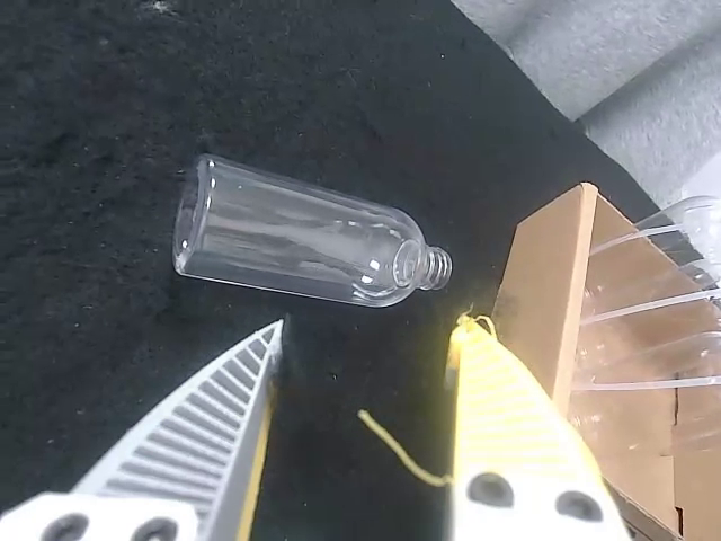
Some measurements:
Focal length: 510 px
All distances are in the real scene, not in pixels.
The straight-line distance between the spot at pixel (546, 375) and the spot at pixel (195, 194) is 5.7 inches.
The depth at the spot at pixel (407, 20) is 13.5 inches.
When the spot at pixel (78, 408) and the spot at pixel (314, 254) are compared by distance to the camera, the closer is the spot at pixel (78, 408).
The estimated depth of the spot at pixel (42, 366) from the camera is 6.0 inches.
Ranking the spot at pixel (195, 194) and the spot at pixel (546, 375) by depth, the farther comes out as the spot at pixel (546, 375).
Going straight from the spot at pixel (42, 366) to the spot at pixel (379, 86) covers 8.8 inches.
